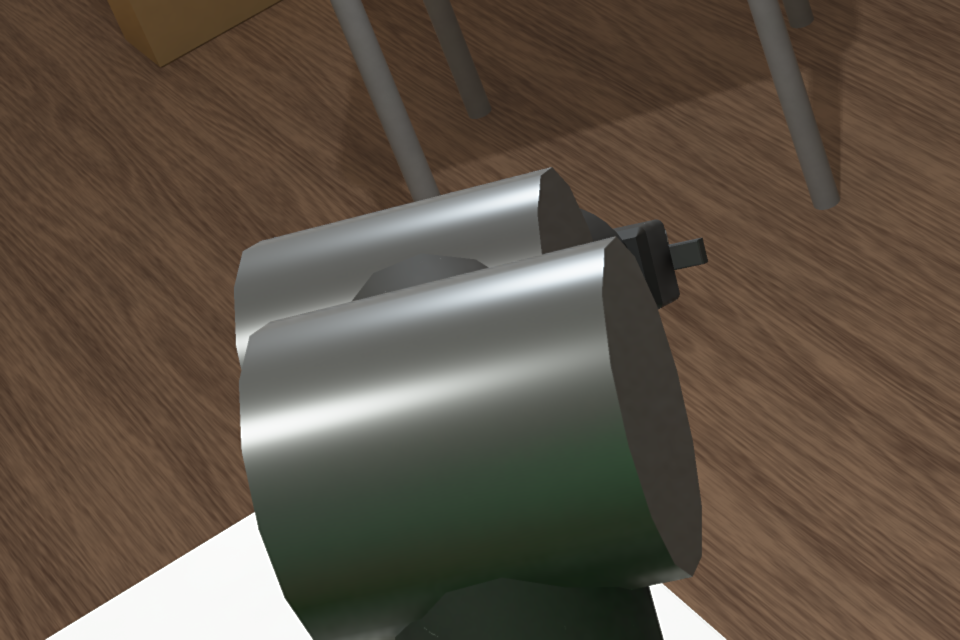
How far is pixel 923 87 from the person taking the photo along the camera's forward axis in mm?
2838

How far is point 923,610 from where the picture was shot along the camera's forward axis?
219.1 centimetres

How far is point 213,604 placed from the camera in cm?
123.3

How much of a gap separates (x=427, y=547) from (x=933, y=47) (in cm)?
230.8

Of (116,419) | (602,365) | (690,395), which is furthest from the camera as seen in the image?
(116,419)

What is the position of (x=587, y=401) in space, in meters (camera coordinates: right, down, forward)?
(0.026, 0.020, 0.653)

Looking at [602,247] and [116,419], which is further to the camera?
[116,419]

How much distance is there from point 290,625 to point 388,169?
1903 millimetres

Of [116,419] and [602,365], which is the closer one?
[602,365]

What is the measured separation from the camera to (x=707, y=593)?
229.8cm

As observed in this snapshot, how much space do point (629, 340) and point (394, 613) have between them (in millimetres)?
91

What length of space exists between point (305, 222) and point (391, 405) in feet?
7.830

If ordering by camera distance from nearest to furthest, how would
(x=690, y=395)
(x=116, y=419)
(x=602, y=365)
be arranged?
(x=602, y=365)
(x=690, y=395)
(x=116, y=419)

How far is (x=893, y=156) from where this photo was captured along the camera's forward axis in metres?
2.750

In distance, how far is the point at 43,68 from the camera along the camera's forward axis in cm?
361.8

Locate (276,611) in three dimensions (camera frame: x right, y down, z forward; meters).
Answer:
(-0.091, 0.130, 1.212)

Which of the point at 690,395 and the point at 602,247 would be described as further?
the point at 690,395

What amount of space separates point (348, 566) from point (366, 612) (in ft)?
0.056

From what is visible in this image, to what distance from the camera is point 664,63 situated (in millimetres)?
3064

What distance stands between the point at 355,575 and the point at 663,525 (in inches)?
3.04

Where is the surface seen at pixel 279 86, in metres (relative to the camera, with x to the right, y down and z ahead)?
(-0.246, -0.287, 3.341)

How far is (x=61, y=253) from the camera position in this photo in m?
3.178

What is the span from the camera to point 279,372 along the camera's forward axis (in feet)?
2.239
